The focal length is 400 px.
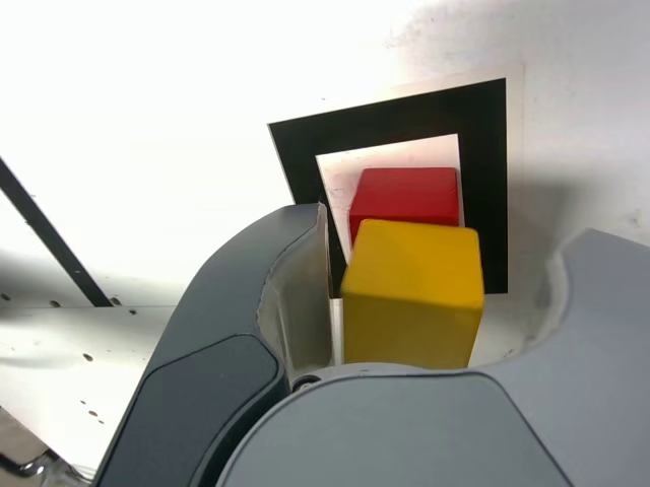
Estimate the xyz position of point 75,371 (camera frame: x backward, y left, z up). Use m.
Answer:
(-0.374, 0.235, -0.122)

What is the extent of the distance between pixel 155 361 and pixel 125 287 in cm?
22.9

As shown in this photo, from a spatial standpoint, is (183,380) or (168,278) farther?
(168,278)

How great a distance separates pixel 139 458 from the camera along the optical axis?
5.8 cm

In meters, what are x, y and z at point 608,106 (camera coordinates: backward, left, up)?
(-0.140, -0.103, 0.049)

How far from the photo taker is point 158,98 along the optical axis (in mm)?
182

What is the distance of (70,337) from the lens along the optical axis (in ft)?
1.10

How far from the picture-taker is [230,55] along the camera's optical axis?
16.2 cm

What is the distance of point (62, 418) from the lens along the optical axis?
458 mm

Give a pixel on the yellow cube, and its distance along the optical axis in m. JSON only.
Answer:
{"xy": [413, 295], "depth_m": 0.114}

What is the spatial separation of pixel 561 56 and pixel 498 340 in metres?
0.15

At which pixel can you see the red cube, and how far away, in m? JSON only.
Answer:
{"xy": [403, 193], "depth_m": 0.156}

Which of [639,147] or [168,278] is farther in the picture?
[168,278]

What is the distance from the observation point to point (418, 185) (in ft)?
0.52

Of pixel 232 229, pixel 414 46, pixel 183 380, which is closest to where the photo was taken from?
pixel 183 380

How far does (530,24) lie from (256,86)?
0.10 m

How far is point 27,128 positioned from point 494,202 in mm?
240

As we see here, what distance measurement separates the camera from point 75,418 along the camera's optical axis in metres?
0.45

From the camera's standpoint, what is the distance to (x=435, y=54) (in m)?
0.14
